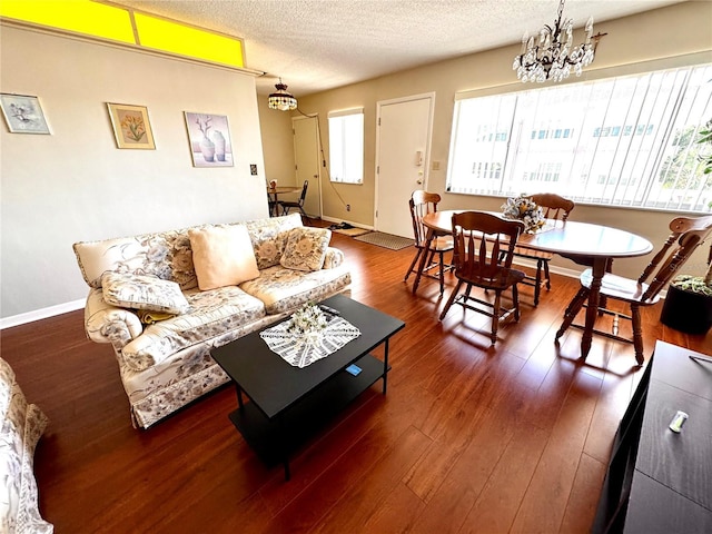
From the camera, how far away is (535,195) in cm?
275

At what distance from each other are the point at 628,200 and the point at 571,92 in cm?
120

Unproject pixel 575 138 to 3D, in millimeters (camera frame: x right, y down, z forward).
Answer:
(2230, -1304, 2855)

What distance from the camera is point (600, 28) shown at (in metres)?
2.59

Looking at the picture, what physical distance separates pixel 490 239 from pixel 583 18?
7.53ft

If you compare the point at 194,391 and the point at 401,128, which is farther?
the point at 401,128

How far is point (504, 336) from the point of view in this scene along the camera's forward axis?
215cm

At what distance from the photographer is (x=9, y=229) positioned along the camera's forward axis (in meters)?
2.23

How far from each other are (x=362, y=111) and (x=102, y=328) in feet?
15.2

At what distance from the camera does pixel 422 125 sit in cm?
398

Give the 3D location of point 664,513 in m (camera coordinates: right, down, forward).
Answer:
(0.70, 0.56, 0.64)

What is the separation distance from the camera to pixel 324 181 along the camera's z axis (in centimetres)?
588

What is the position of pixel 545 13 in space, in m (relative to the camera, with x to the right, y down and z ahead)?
(1.62, -2.16, 2.40)

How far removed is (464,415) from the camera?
1.49 meters

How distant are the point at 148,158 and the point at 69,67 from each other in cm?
78

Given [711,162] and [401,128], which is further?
[401,128]

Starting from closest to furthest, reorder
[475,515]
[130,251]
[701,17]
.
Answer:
[475,515], [130,251], [701,17]

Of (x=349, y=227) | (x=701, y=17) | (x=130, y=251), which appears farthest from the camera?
(x=349, y=227)

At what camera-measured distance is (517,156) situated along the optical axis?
324 centimetres

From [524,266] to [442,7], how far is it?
2.83m

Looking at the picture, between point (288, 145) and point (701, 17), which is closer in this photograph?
point (701, 17)

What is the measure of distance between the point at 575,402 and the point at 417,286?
1550 millimetres

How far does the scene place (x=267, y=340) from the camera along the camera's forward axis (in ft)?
4.56
